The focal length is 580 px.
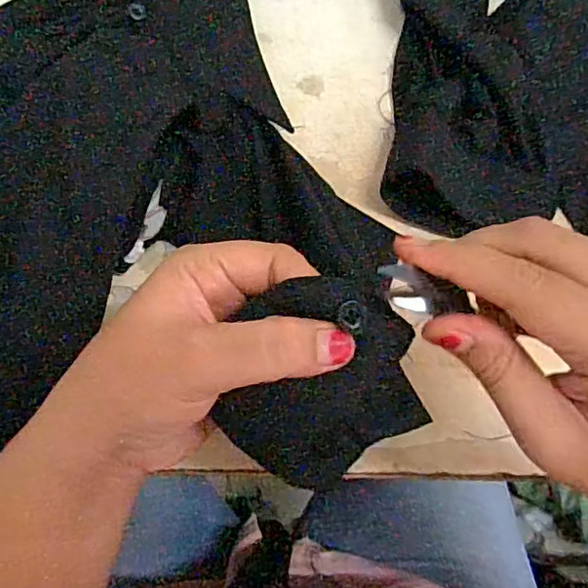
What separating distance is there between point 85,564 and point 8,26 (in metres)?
0.34

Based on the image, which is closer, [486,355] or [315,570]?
[486,355]

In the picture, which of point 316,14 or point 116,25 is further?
point 316,14

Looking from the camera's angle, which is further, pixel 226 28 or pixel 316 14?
pixel 316 14

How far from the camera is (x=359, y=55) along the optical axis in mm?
447

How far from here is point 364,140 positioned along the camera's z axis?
1.370ft

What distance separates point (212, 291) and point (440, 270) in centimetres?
8.2

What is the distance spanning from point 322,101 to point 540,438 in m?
0.30

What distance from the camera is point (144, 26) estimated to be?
0.40 m

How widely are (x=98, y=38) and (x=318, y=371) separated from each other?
12.69 inches

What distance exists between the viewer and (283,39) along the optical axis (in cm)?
44.2

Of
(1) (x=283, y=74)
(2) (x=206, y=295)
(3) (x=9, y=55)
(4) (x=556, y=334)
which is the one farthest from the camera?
(1) (x=283, y=74)

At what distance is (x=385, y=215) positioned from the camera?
0.39m

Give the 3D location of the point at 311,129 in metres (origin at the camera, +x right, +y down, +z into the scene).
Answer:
(0.013, -0.121, 0.415)

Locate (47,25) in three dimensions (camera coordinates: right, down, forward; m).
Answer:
(-0.176, -0.191, 0.382)

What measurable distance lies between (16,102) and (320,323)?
0.29m

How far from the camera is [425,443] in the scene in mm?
339

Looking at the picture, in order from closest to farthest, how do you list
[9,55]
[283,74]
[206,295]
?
[206,295] < [9,55] < [283,74]

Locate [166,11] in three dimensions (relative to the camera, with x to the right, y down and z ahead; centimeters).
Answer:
(-9.5, -21.0, 40.3)

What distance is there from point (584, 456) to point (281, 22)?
0.38 m

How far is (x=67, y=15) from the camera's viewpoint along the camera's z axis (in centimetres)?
38.9

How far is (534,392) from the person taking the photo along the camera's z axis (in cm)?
20.3

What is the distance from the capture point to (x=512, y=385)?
0.674 feet
